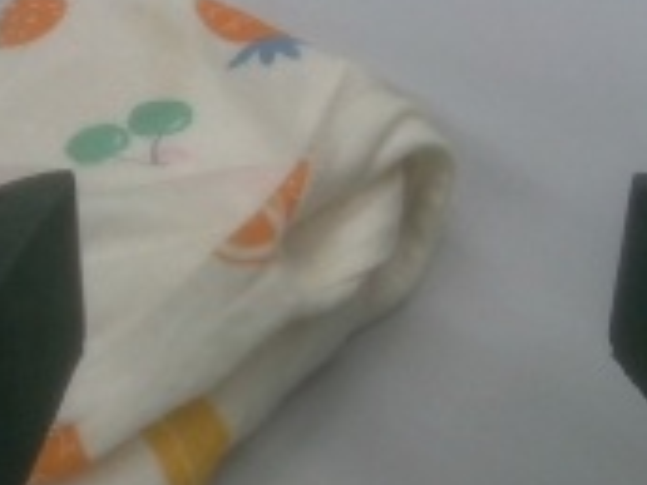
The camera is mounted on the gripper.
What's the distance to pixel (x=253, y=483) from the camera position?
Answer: ~163 mm.
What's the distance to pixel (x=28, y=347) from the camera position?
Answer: ~79 mm.
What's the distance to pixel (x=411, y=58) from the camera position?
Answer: ~215 mm.
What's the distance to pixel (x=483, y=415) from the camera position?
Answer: ~165 mm.
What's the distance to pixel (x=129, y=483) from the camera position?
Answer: ~144 mm.
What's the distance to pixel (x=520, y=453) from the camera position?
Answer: ~161 mm.
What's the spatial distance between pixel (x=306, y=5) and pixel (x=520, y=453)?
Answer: ~133 mm.
